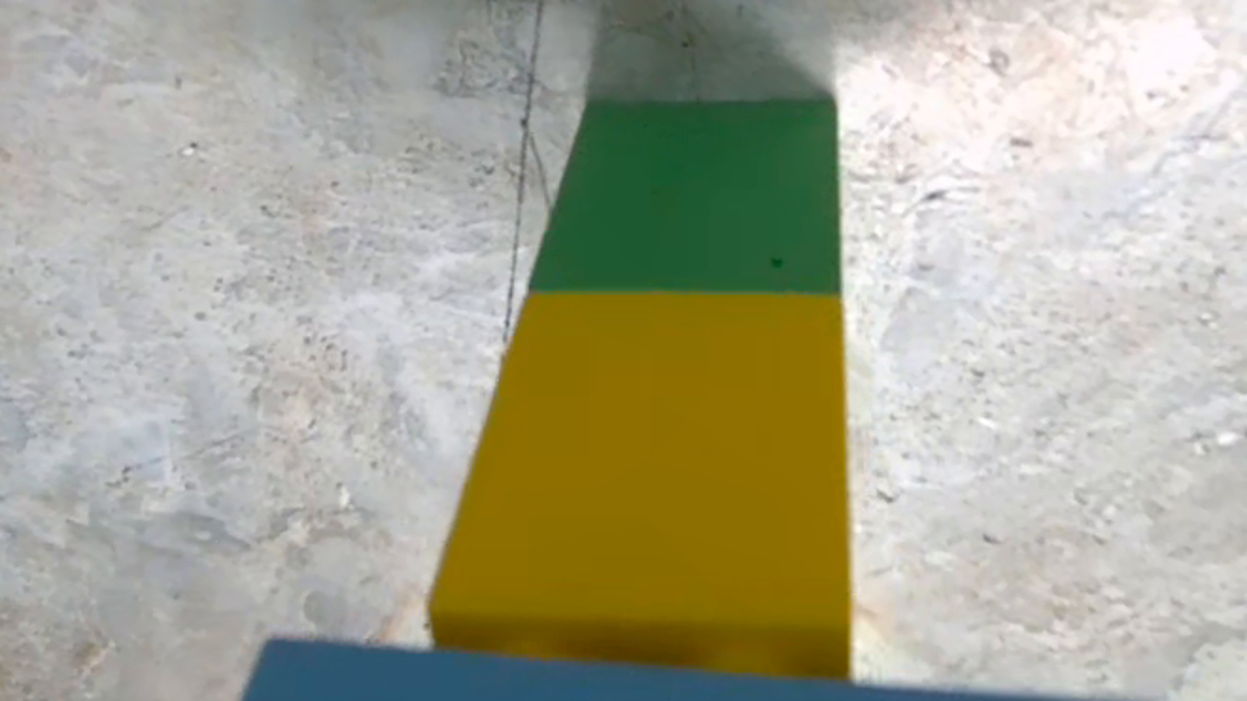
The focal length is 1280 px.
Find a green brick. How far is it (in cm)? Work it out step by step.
Location: (703, 182)
Edge pixels: (556, 198), (837, 198)
Span in pixels = 837 − 556 = 281 px
Actual span ≈ 3.0 cm
Distance from the camera = focal length × actual span ÷ span in pixels = 1280 × 3.0 ÷ 281 = 13.7 cm
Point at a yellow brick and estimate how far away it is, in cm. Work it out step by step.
Location: (654, 505)
Edge pixels: (467, 482), (844, 486)
Span in pixels = √((844 − 467)² + (486 − 482)²) = 377 px
Actual span ≈ 3.0 cm
Distance from the camera = focal length × actual span ÷ span in pixels = 1280 × 3.0 ÷ 377 = 10.2 cm
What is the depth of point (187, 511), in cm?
19.9
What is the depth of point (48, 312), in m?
0.183
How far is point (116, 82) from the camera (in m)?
0.164
